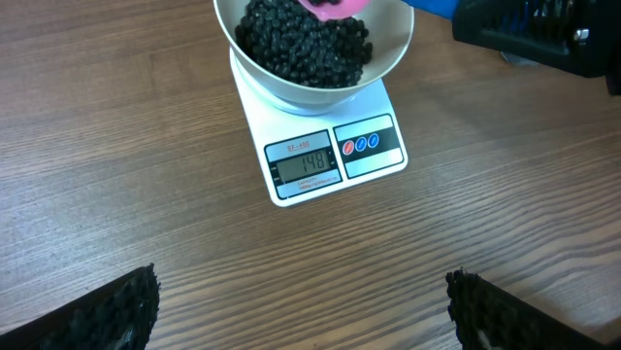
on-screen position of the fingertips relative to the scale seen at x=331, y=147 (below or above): below
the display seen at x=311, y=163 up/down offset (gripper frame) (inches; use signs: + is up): -2.2
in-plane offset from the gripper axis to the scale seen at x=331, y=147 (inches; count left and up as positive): -0.8, -1.7
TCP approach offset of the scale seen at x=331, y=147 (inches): 9.0
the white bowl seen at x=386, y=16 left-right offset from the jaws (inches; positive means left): -2.8
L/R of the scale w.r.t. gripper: right
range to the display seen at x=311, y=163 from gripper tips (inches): 8.8
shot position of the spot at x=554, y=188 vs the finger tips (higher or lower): higher
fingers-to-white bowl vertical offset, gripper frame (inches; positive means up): 3.0
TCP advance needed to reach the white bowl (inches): 10.5
